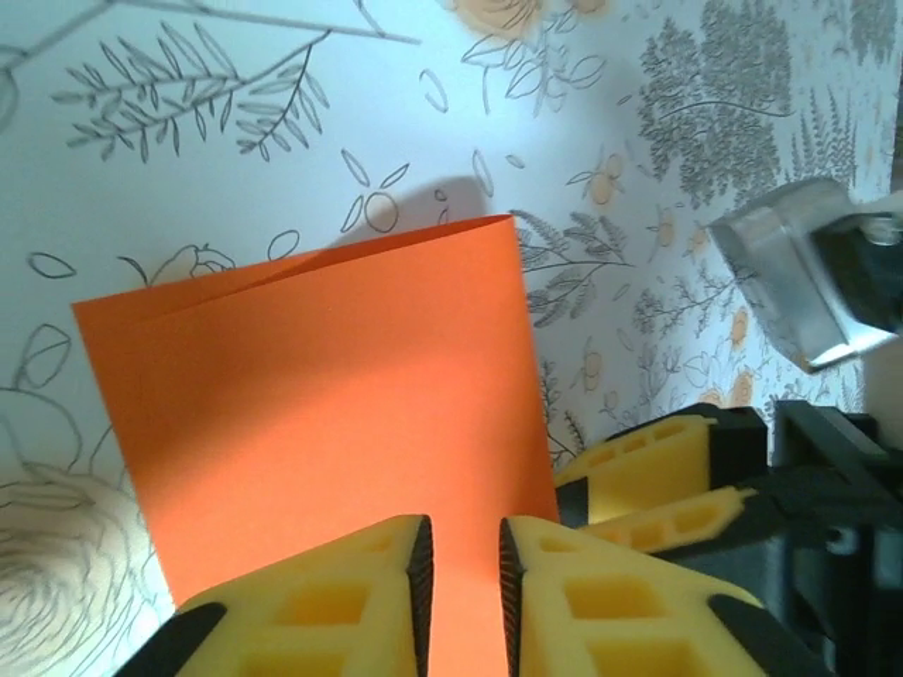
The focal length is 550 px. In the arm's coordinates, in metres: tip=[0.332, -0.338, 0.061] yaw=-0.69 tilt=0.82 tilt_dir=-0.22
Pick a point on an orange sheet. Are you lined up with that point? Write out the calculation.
Orange sheet: at (299, 401)
Spot straight below the gripper: (339, 478)
Gap right in the image ≈ -0.008 m
Gap up in the image ≈ 0.019 m
Image right, in the arm's axes = (cos(yaw), sin(yaw)) = (cos(-0.69), sin(-0.69)) = (0.771, -0.637)
Image up, in the arm's axes = (-sin(yaw), cos(yaw)) = (0.637, 0.771)
Move = gap right · image right + gap up · image up = -0.008 · (0.771, -0.637) + 0.019 · (0.637, 0.771) = (0.006, 0.020) m
Target = tip + move = (0.332, -0.338) + (0.006, 0.020) = (0.338, -0.318) m
Length of the move = √(0.006² + 0.020²) = 0.021 m
Lined up (within 0.02 m)? 0.021 ≥ 0.02, so no
